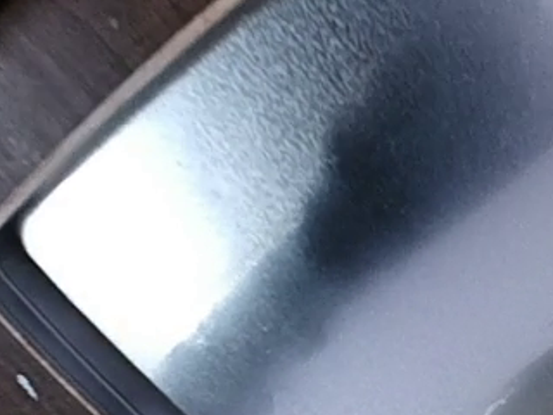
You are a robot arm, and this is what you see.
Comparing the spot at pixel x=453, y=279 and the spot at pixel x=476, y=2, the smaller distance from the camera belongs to the spot at pixel x=476, y=2.
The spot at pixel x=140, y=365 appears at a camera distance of fifteen centimetres.
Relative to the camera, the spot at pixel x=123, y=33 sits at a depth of twelve centimetres.
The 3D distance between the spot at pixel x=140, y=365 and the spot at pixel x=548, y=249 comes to eleven centimetres.
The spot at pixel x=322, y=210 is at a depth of fourteen centimetres.
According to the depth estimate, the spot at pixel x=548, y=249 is fourteen centimetres from the camera.
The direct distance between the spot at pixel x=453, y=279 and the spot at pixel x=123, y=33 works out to ten centimetres.
